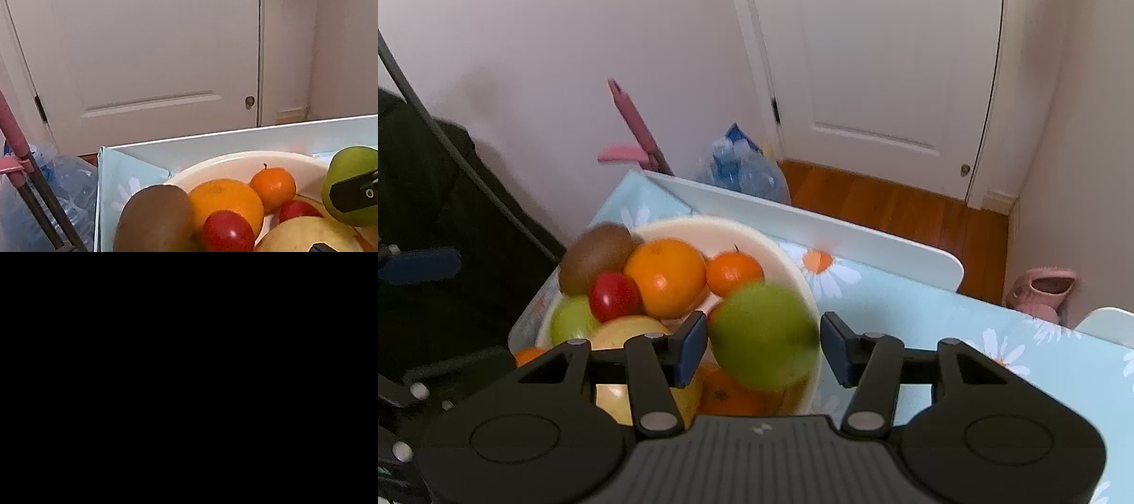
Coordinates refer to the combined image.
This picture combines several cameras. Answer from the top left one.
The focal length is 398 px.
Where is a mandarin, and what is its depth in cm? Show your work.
Position in the image: (272, 186)
Endpoints: (264, 168), (284, 203)
Span in the image = sqrt((284 - 264)**2 + (203 - 168)**2) = 40 px
Actual span ~ 3.0 cm
Distance from the camera = focal length * actual span / span in the image = 398 * 3.0 / 40 = 29.9 cm
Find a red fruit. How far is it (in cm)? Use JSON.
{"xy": [229, 235], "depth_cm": 22.6}
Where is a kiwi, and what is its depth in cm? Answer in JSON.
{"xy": [155, 238], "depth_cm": 23.0}
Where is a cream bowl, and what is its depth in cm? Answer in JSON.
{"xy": [231, 158], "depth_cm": 31.2}
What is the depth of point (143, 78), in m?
1.281
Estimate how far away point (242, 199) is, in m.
0.270
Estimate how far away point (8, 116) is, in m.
0.399
